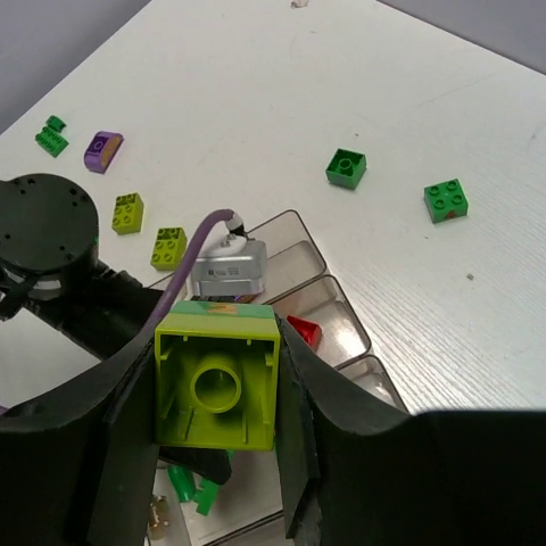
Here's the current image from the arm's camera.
The true width of the yellow-green brick at 130,205 is 4 centimeters.
In this photo, of the green brick at 446,199 and the yellow-green brick at 130,205, the one closer to the camera is the green brick.
The real-world distance between the green brick at 446,199 and the yellow-green brick at 130,205 is approximately 36 centimeters.
From the viewpoint of this photo, the purple lego at 105,145 is 63 centimeters away.
